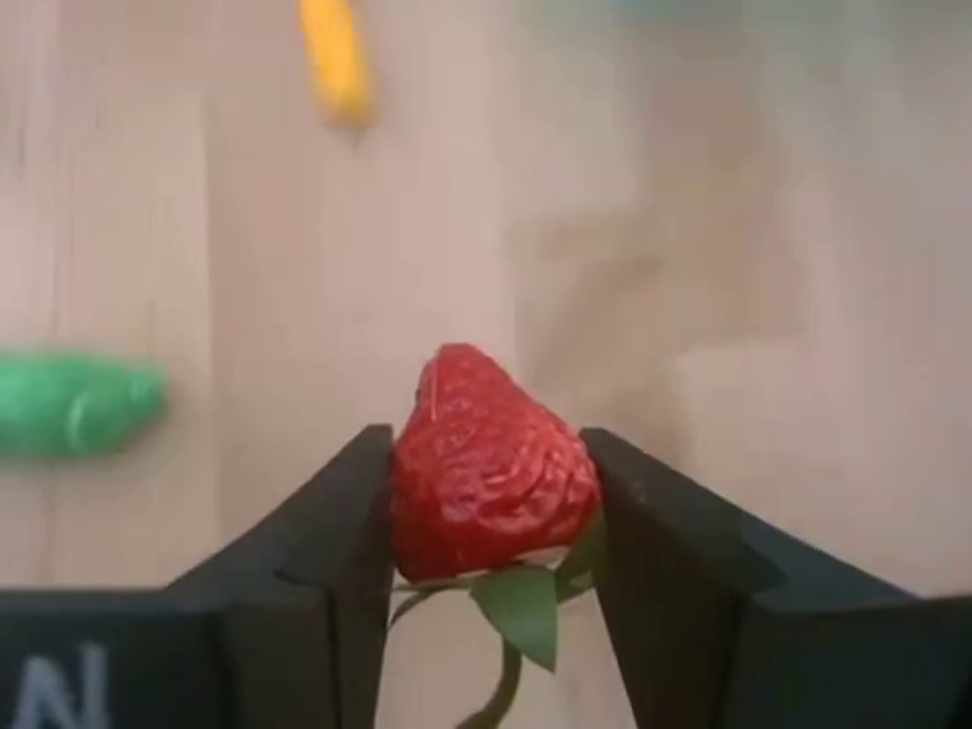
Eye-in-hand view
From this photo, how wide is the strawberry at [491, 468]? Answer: It measures about 2.7 centimetres.
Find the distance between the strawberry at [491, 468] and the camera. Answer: It's roughly 8.6 centimetres from the lens.
